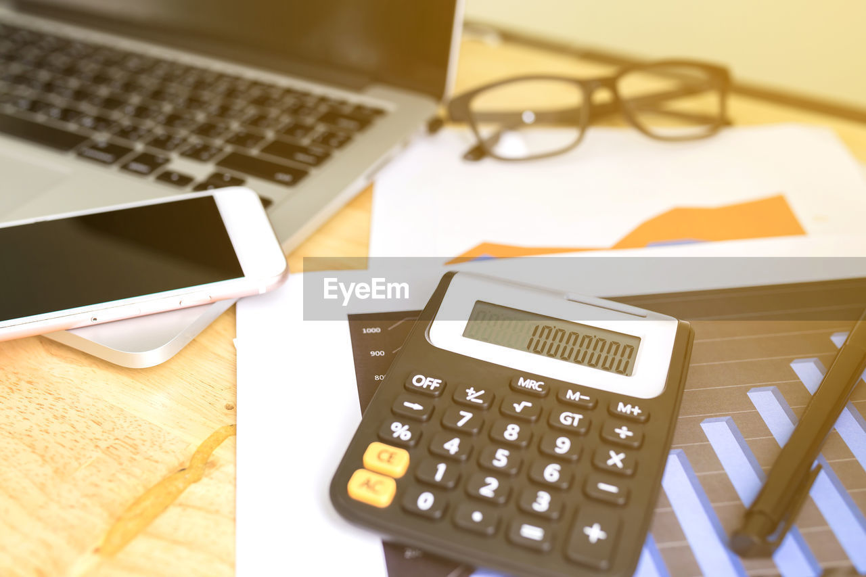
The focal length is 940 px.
Q: Check which of the eyeglass frame and the white calculator top panel is farther from the camera.
A: eyeglass frame
Q: How far is the laptop key at column 262, row 169 from where the picture was taken? In cm, please.
A: 42.2
Q: Ranking the calculator keypad at column 510, row 463 and the spot at column 197, row 46 by distance from the camera, which comes out farther?
A: spot at column 197, row 46
